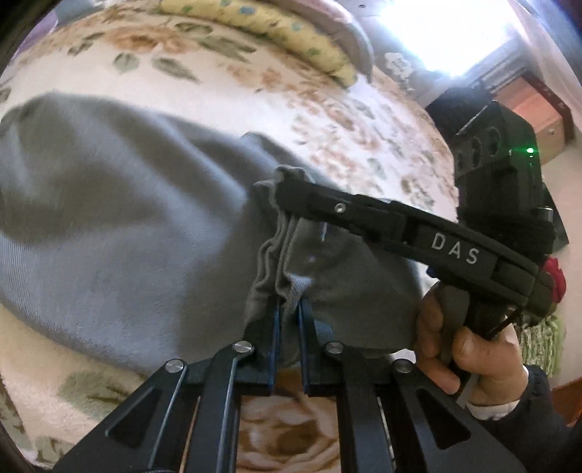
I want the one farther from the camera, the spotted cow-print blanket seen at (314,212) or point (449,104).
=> not in the image
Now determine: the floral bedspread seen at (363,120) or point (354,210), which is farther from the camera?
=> floral bedspread seen at (363,120)
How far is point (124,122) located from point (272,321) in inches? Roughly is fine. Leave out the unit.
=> 6
